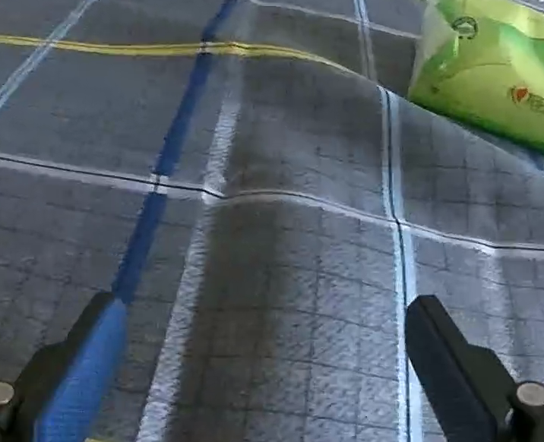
Give me the range from the camera to the point at <387, 260>. Reply in plain English. I'd estimate 178 mm.
is the point at <291, 139> further away than 300 mm from cam no
Not the pixel distance, the real one: how far is the point at <333, 349> from the point at <387, 260>? Reply in plain English. Roughly 46 mm in a straight line.
Depth to the point at <486, 333>, please. Reply in plain English. Approximately 161 mm.
